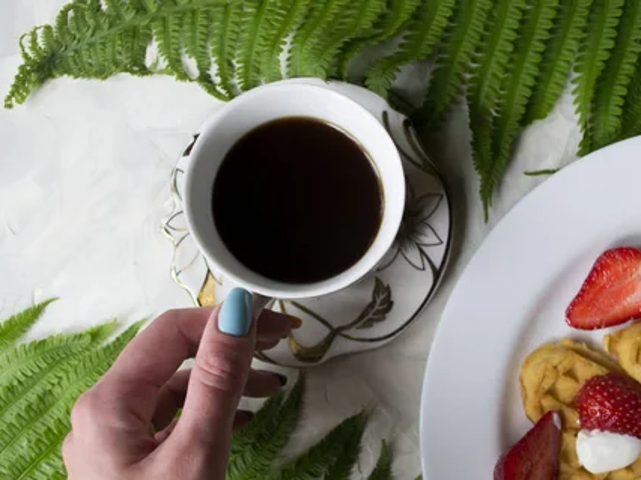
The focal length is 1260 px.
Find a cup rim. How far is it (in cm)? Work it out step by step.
Location: (385, 178)
Edges: (193, 238), (402, 169)
Span in the image = √((402 - 193)² + (238 - 169)²) = 220 px
True span ≈ 8.4 cm
Distance = focal length · true span / span in the image = 1260 · 8.4 / 220 = 48.1 cm
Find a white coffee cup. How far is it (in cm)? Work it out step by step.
Location: (265, 113)
Edges: (185, 203), (397, 151)
Span in the image = √((397 - 185)² + (203 - 151)²) = 218 px
True span ≈ 8.5 cm
Distance = focal length · true span / span in the image = 1260 · 8.5 / 218 = 49.1 cm
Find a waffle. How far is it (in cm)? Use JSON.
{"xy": [558, 394], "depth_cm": 50.1}
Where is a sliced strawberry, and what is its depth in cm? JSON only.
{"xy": [531, 467], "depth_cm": 49.2}
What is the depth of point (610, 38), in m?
0.486
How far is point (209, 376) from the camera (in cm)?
43.8
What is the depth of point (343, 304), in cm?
51.8
